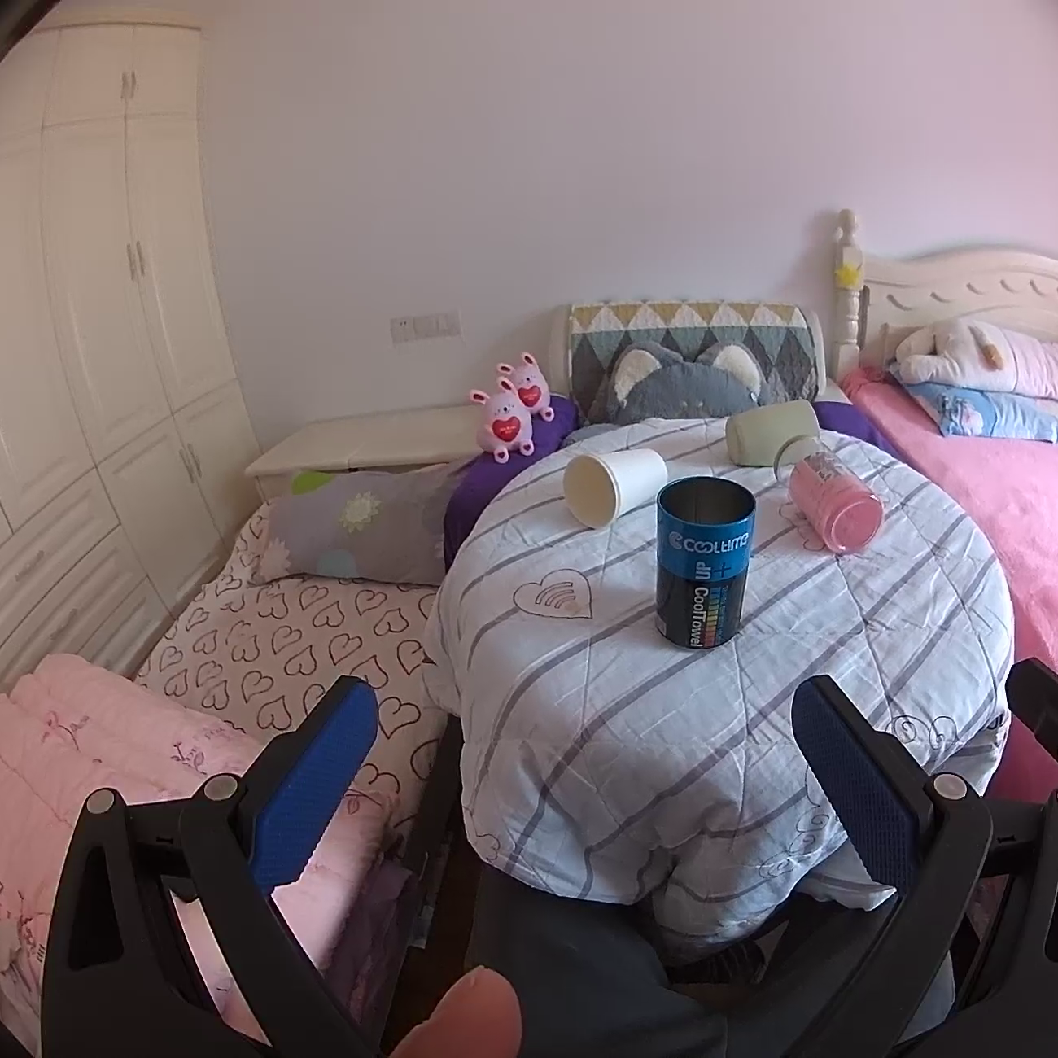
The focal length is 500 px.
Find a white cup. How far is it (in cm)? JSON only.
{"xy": [614, 487], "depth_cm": 46.2}
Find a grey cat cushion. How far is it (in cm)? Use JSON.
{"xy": [687, 387], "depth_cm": 113.1}
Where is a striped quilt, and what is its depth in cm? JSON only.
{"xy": [837, 652], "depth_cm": 32.8}
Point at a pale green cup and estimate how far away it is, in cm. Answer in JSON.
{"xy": [770, 432], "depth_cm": 55.1}
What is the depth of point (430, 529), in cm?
113.1
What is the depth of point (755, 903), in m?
0.30
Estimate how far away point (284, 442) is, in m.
1.62
